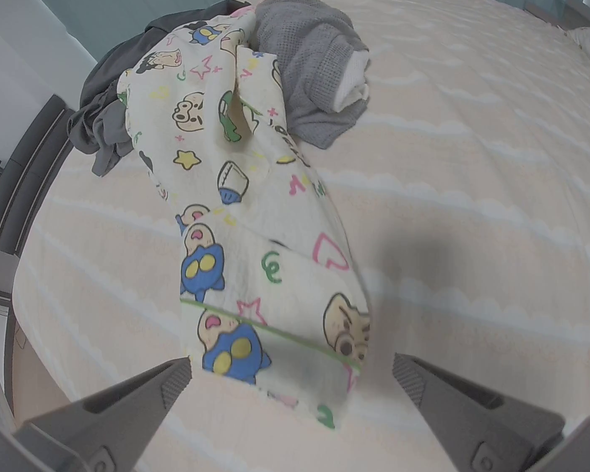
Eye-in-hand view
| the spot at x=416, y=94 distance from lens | 192 mm |
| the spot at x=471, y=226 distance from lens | 134 mm |
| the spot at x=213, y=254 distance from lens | 149 mm |
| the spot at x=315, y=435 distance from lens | 104 mm |
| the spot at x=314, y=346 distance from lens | 125 mm |
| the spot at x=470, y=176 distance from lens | 148 mm |
